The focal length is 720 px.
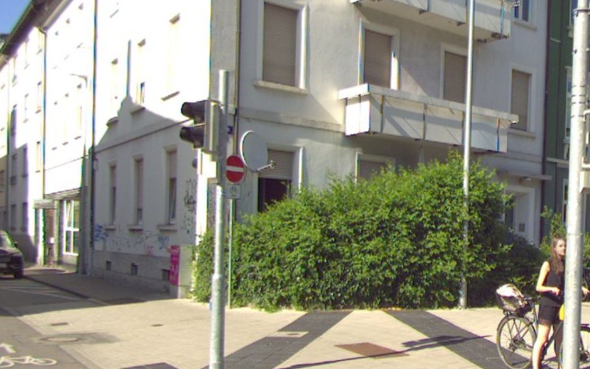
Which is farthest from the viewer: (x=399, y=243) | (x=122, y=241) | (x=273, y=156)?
(x=122, y=241)

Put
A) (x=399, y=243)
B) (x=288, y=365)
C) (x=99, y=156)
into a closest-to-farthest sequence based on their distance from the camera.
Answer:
(x=288, y=365), (x=399, y=243), (x=99, y=156)

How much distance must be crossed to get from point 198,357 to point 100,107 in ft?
64.0

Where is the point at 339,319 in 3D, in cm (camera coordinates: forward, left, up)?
(1344, -83, -242)

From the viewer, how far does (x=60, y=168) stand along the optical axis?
3437 centimetres

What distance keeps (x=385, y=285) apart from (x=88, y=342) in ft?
19.7

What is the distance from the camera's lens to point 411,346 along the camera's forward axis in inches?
418

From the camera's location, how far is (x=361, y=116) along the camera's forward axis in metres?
19.4

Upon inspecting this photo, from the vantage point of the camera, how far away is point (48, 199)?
3446 centimetres

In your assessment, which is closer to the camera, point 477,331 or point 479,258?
point 477,331

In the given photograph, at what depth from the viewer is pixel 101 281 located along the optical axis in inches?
963

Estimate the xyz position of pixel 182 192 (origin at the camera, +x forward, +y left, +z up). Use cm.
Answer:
(1972, 286, -24)

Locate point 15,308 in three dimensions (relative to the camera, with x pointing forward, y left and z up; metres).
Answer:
(17.11, 6.06, -2.69)

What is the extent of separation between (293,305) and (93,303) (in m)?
5.12

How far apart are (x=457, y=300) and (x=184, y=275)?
6807mm

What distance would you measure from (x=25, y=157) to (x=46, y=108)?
25.2 ft

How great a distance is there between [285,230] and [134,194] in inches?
386

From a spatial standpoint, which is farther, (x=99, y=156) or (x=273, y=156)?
(x=99, y=156)

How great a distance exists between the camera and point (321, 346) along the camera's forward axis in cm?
1063

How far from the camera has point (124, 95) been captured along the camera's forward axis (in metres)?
25.2

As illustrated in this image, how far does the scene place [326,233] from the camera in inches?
598

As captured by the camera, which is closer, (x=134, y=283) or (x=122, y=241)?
(x=134, y=283)

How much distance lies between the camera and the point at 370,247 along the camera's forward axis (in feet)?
49.0
